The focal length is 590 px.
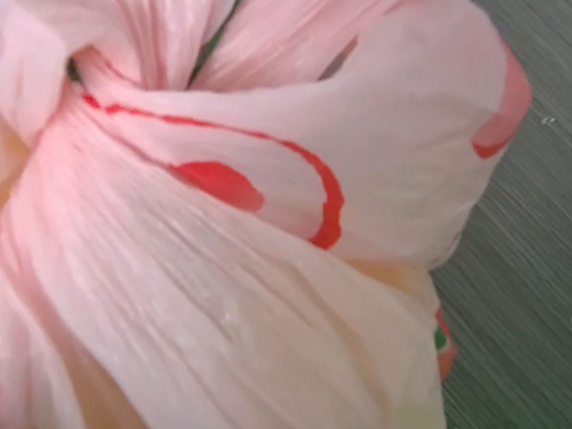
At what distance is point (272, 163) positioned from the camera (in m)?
0.096

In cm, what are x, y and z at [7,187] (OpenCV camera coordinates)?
(-4.9, -0.5, 9.8)

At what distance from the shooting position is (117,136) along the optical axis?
9.4 cm

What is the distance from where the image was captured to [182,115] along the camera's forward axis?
0.093m

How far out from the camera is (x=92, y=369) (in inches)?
3.59

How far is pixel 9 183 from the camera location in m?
0.098

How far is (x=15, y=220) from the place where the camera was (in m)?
0.093

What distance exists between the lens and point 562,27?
271 millimetres

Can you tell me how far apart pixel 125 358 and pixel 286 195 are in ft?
0.115

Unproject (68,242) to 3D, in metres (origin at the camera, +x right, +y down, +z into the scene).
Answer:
(-0.035, 0.004, 0.091)

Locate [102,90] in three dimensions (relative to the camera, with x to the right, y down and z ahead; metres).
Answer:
(-0.031, -0.020, 0.094)

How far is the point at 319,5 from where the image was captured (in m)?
0.104

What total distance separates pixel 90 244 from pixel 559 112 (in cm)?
23.1

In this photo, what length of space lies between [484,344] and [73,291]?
184 millimetres

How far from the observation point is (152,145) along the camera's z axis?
0.305ft
